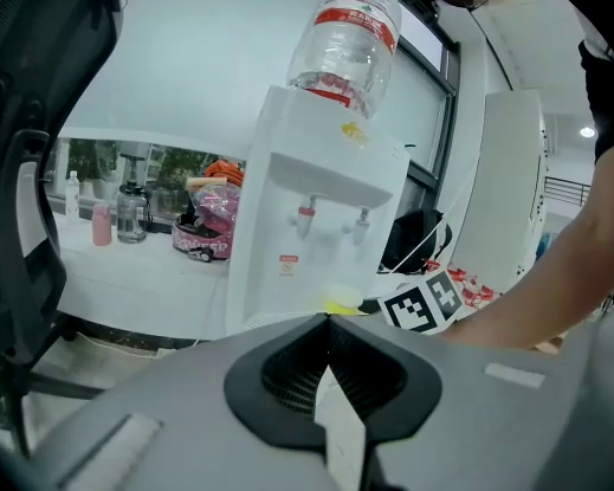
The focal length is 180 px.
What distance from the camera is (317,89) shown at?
256 mm

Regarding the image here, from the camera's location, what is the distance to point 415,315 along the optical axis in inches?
7.24

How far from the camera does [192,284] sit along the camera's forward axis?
1.615 feet

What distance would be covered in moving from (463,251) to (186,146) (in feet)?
5.427

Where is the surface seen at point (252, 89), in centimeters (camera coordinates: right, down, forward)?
(-26.7, -70.4, 63.5)

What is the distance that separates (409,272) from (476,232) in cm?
54.2

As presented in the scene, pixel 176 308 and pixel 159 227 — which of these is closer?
pixel 176 308

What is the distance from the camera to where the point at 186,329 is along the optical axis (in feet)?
1.213

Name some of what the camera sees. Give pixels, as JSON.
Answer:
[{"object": "large bottle", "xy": [351, 38]}]

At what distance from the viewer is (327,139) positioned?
0.744 feet

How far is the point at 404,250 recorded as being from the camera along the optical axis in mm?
920

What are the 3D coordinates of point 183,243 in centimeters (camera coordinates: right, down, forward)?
(-43.3, -0.3, 57.2)

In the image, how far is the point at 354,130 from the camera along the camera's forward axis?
0.234 meters

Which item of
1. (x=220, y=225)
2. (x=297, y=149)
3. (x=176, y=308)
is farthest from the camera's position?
(x=220, y=225)

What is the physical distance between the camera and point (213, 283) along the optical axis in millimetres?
524

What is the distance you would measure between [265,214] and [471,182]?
136.1 centimetres

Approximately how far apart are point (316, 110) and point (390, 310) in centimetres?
28.5

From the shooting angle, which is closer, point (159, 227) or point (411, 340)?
point (411, 340)
